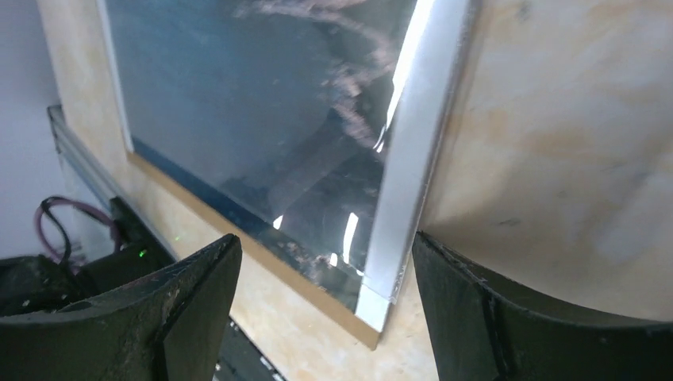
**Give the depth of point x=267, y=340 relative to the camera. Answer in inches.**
10.8in

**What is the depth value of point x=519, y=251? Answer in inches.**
4.8in

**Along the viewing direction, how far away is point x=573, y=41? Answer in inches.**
3.7in

